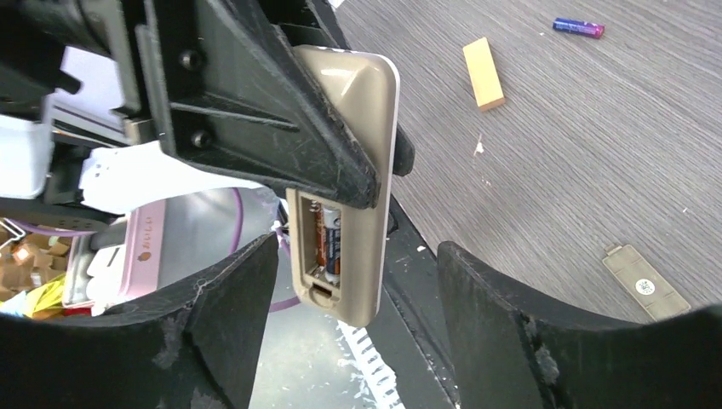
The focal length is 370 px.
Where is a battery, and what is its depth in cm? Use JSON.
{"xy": [585, 29], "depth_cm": 33.2}
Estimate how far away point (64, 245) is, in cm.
264.2
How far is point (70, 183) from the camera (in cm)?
38.3
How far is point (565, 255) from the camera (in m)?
0.303
